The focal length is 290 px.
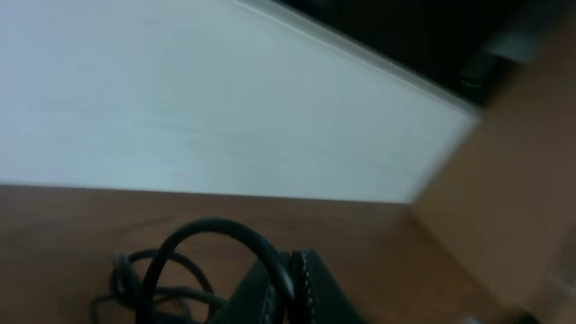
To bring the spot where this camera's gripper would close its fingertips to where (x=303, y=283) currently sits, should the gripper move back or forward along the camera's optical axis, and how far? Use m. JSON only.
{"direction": "back", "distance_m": 0.024}

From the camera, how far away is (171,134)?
493 millimetres

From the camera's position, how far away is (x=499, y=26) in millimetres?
758

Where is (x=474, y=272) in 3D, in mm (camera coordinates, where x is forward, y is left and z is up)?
(847, -540, -322)

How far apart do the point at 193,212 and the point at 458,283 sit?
0.704 meters

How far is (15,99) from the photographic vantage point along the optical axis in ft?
1.222

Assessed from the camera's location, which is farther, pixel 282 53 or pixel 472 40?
pixel 472 40

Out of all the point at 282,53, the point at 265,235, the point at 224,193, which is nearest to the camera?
the point at 282,53

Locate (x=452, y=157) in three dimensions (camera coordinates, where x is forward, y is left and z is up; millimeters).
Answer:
(932, -519, 14)

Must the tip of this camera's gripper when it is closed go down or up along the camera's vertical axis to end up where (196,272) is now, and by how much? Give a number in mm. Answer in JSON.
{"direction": "down", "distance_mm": 134}

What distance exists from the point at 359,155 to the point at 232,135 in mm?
353

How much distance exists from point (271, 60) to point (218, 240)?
12.77 inches

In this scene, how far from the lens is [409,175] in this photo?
3.031 feet

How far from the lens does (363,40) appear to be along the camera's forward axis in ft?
1.989

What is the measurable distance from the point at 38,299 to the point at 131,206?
0.598ft

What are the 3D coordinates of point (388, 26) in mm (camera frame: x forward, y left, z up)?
(620, -209, 290)

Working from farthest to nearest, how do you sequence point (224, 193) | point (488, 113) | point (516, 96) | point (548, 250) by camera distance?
point (488, 113), point (516, 96), point (548, 250), point (224, 193)

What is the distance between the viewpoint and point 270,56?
49.0 centimetres

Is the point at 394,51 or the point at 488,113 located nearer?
the point at 394,51

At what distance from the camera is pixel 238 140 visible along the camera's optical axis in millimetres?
561

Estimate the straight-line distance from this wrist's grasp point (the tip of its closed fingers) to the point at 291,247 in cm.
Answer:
50.9

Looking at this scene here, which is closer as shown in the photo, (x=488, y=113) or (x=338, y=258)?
(x=338, y=258)

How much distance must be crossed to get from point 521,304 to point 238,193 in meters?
0.790

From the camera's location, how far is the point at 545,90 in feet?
2.490

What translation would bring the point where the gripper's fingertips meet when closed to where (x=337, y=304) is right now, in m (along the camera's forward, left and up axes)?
(-0.036, -0.011, 0.005)

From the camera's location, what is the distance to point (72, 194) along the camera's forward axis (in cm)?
45.5

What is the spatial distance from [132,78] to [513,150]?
93.2 centimetres
